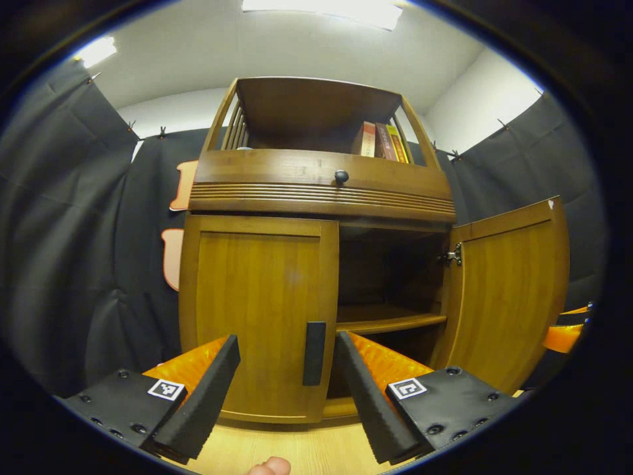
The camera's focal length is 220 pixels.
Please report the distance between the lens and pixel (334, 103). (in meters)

about 0.66 m

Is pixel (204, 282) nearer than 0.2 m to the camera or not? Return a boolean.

false

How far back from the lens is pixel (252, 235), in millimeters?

about 347 mm

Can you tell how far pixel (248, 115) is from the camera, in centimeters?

about 70 cm

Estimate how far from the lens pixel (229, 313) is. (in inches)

about 12 in

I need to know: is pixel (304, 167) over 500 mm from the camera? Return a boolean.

false

